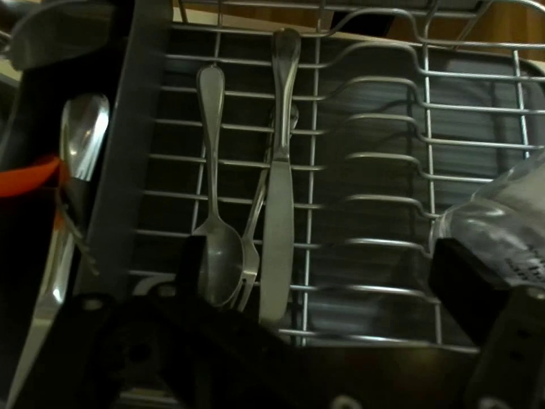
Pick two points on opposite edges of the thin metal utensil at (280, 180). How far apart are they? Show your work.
Physical span ≈ 23.6 cm
Edge pixels: (274, 325), (288, 28)
Apparent span = √((288 - 274)² + (325 - 28)²) = 297 px
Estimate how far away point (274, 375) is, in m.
0.077
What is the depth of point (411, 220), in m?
0.311
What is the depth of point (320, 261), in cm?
30.2
